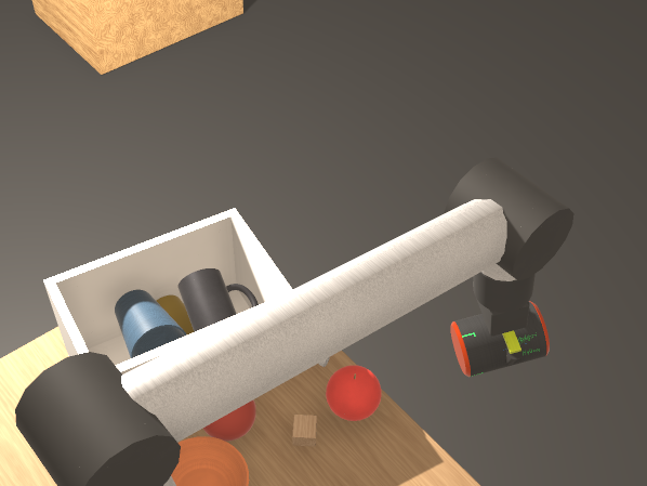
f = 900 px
The depth of the cup at <143, 319> is 1.25 m.
The depth at the spot at <232, 266> is 1.43 m.
The distance between the lens and the bowl at <210, 477> is 1.23 m.
Of the spot at <444, 278> and the block at <304, 430>, the more remote from the camera is the block at <304, 430>.
Measured from the camera, the spot at <324, 365> sits behind the can at <491, 349> by 0.24 m.
The estimated depth of the spot at <327, 182> from the camera is 2.72 m.
Measured from the camera, the closer of the spot at <577, 298> and the spot at <129, 272> is the spot at <129, 272>.
The estimated depth of the spot at <248, 414> from the camera is 1.24 m.
